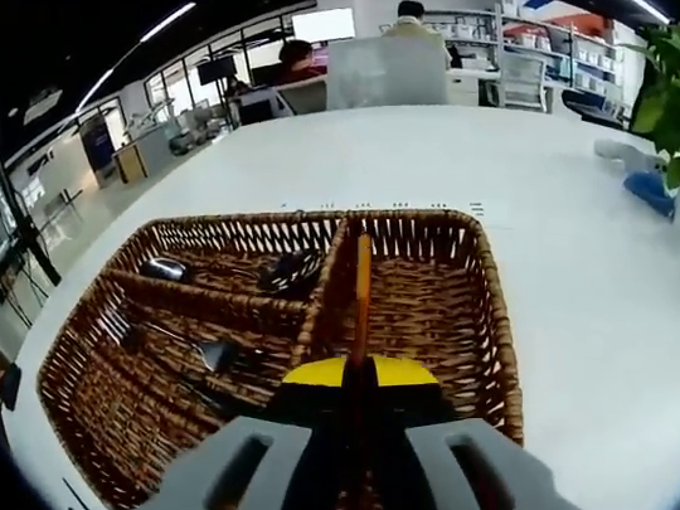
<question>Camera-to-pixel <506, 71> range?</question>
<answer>It's about 177 cm away.</answer>
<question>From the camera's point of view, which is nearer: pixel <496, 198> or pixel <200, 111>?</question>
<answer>It looks like pixel <496, 198> is nearer.</answer>
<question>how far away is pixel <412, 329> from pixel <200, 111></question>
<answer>Best guess: 540 cm.</answer>
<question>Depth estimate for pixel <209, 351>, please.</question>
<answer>Depth: 17 cm.</answer>
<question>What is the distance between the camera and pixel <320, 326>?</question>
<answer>14 cm from the camera.</answer>
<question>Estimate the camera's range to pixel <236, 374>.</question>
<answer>Depth: 16 cm.</answer>
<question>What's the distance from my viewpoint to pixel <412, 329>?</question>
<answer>17 cm or so.</answer>
